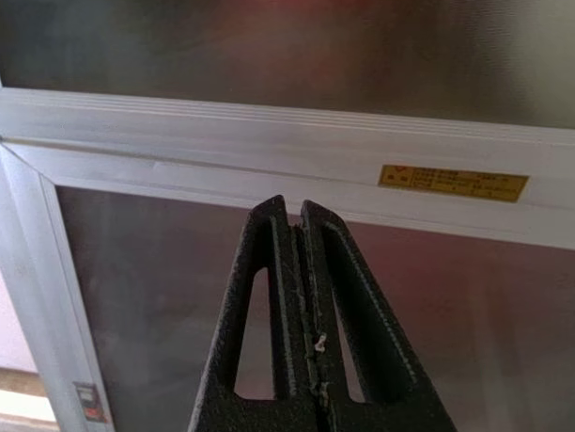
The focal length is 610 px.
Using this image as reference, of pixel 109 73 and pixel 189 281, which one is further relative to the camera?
pixel 189 281

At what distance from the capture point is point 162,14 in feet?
1.12

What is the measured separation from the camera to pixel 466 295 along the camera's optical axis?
470mm

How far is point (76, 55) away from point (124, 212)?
0.13 metres

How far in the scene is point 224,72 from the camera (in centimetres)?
36.3

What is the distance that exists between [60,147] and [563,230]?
1.120 feet

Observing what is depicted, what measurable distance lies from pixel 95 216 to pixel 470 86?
0.28 meters

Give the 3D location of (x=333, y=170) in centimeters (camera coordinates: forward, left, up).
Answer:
(39.4, -2.8, 2.9)

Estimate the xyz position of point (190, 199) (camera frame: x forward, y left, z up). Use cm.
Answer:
(42.5, 7.0, 1.2)

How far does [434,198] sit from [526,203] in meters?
0.06

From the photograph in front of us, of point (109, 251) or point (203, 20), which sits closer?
point (203, 20)

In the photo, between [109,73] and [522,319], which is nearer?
[109,73]

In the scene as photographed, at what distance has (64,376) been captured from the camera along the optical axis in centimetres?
63.6

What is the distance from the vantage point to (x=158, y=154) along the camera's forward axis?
0.40 m

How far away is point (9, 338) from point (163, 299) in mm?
632

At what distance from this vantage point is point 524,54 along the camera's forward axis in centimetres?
34.1

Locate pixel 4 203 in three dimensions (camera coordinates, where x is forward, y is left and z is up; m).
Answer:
(0.458, 0.222, 0.010)

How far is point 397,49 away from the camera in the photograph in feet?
1.13

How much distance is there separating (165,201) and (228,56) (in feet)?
0.42

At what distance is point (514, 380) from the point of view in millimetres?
546

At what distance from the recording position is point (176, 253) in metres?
0.47
